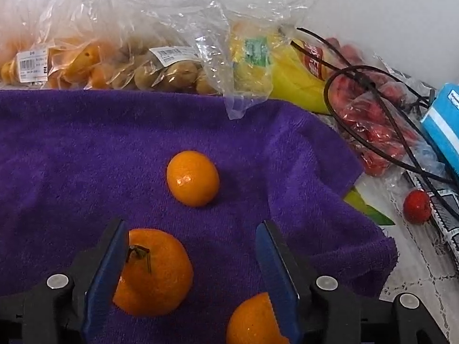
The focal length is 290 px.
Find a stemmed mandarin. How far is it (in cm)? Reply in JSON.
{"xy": [153, 272], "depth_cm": 11.7}
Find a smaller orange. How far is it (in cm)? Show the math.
Pixel: (193, 178)
Endpoints: (193, 151), (193, 207)
Size in the image = 207 - 151 = 56 px
True size: about 3.5 cm
Distance from the camera = focal length * true size / size in the image = 290 * 3.5 / 56 = 18.1 cm
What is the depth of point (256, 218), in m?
0.18
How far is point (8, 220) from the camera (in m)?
0.17
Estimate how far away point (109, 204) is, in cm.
18.4
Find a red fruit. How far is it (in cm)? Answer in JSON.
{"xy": [417, 205], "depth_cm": 17.4}
